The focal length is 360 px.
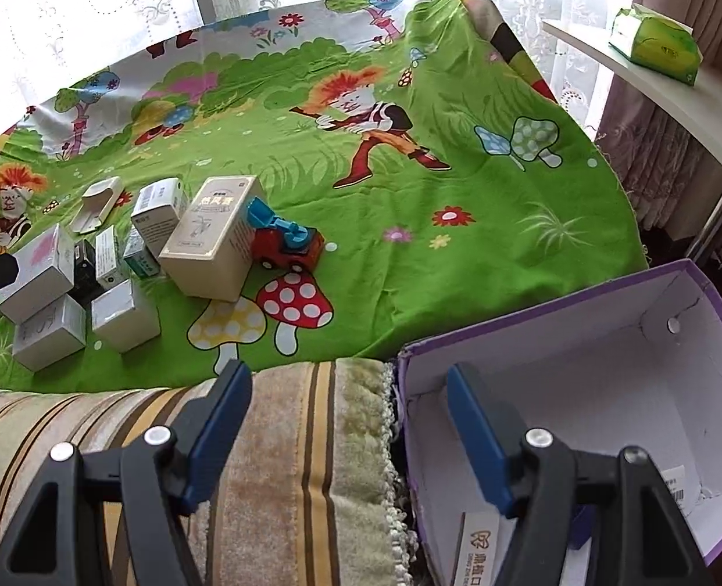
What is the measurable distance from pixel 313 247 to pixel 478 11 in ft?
1.194

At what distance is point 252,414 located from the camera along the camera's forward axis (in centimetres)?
15.3

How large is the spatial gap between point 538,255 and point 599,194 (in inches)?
4.23

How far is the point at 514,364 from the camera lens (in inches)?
12.03

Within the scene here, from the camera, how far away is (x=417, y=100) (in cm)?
38.0

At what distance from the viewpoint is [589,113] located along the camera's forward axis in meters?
0.742

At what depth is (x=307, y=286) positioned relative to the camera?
0.887 feet

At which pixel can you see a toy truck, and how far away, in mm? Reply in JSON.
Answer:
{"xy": [286, 245], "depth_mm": 269}

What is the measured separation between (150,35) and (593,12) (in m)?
0.961

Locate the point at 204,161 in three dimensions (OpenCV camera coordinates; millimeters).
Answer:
(-197, -165, 399)

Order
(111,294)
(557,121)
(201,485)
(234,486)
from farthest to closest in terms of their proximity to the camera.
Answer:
(557,121)
(111,294)
(234,486)
(201,485)

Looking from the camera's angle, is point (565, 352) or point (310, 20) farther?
point (310, 20)

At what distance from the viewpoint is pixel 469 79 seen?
1.165ft

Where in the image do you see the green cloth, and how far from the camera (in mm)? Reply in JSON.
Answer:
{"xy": [489, 212], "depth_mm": 294}

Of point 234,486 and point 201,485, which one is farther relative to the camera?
point 234,486

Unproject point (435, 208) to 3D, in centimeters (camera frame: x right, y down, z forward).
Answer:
(6.6, -7.4, 30.5)

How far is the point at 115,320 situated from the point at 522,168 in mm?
379

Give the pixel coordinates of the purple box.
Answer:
(693, 387)

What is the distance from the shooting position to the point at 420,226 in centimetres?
29.4

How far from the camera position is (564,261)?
0.250m
